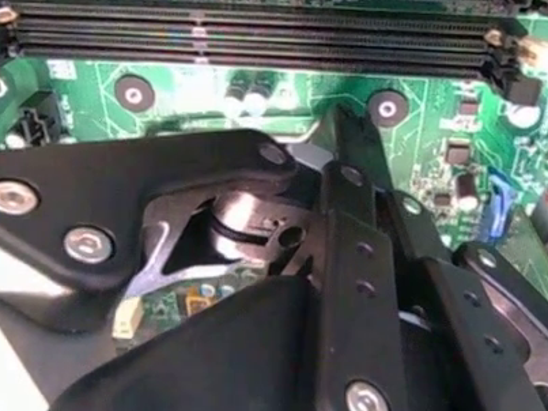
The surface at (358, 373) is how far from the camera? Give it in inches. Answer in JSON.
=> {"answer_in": 2.6}
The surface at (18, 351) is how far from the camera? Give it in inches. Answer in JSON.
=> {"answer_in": 2.7}
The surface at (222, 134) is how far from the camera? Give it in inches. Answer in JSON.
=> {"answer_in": 4.4}
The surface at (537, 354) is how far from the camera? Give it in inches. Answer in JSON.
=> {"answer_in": 4.0}
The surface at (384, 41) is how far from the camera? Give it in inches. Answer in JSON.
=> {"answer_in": 5.4}
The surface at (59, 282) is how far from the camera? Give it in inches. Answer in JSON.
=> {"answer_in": 2.7}
